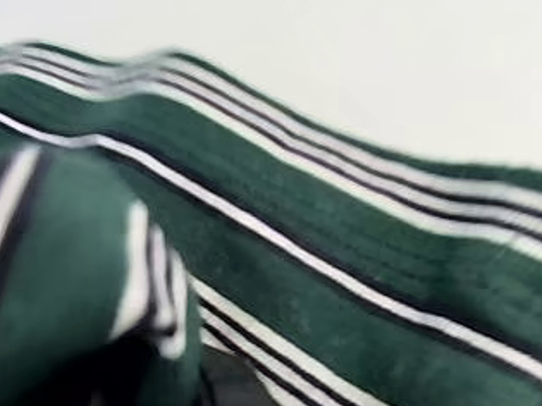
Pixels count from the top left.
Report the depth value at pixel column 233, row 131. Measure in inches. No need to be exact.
Roughly 5 in
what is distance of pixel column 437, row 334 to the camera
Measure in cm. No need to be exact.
Roughly 9 cm
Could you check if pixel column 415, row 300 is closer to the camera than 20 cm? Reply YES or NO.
YES
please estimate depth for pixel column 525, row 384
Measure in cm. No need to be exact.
Roughly 9 cm
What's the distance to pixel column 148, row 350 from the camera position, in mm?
Roughly 65 mm
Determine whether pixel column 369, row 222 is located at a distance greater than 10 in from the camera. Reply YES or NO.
NO
